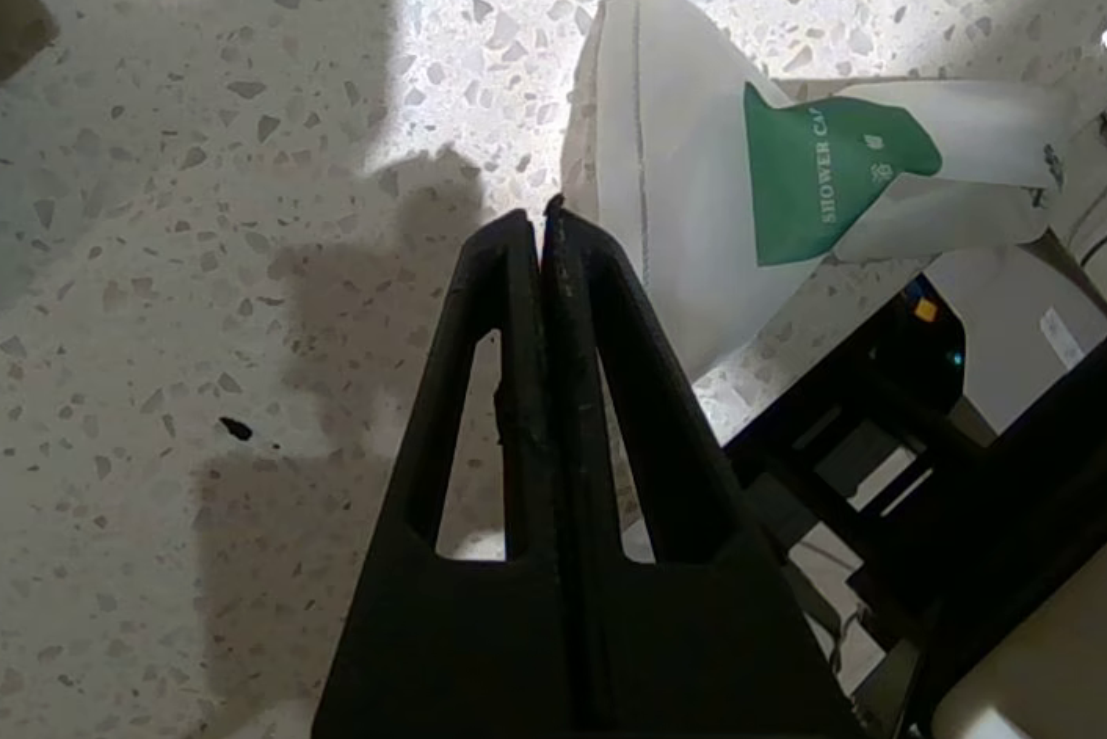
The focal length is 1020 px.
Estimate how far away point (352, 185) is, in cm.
17.7
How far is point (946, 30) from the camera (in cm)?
18.9
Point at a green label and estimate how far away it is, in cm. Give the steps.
Location: (839, 145)
Endpoints: (749, 176), (941, 159)
Size in pixels = sqrt((941 - 749)^2 + (176 - 159)^2) = 193 px
Actual size ≈ 2.7 cm
Distance from the camera = focal length * actual size / size in pixels = 1020 * 2.7 / 193 = 14.3 cm
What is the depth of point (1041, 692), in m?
0.262
